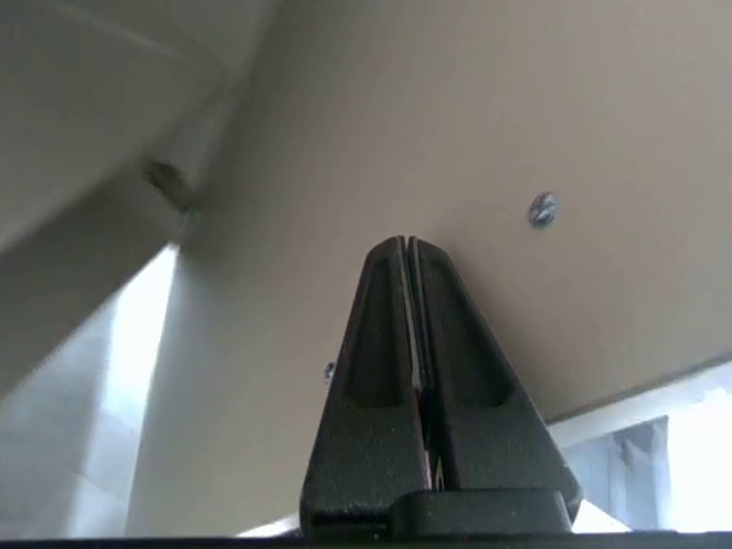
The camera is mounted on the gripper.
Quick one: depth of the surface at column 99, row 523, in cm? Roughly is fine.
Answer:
That's 56cm.
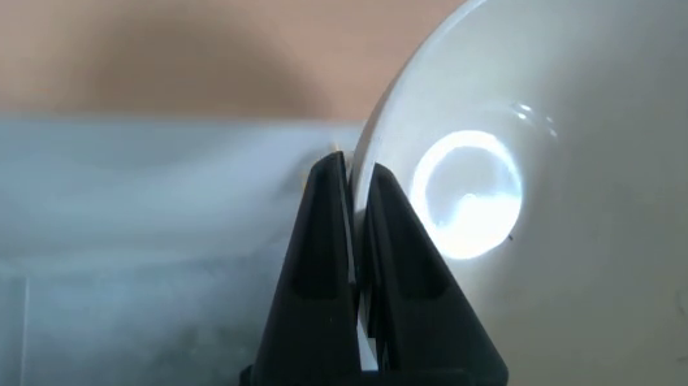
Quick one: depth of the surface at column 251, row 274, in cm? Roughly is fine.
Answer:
That's 94cm.
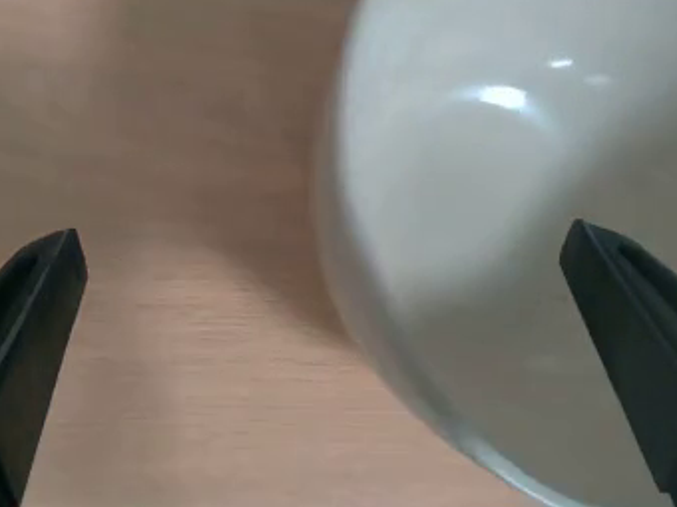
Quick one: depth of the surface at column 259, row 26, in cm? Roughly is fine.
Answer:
That's 20cm.
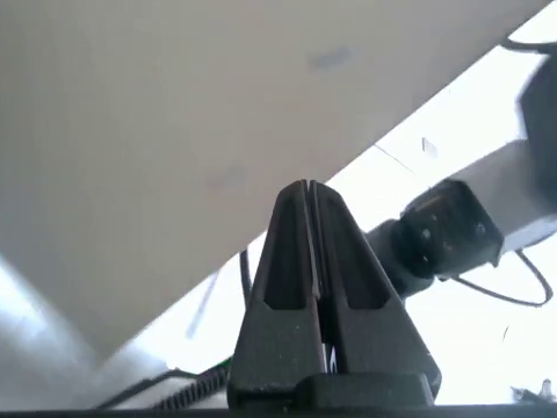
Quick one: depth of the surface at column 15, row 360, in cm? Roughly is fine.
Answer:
That's 52cm.
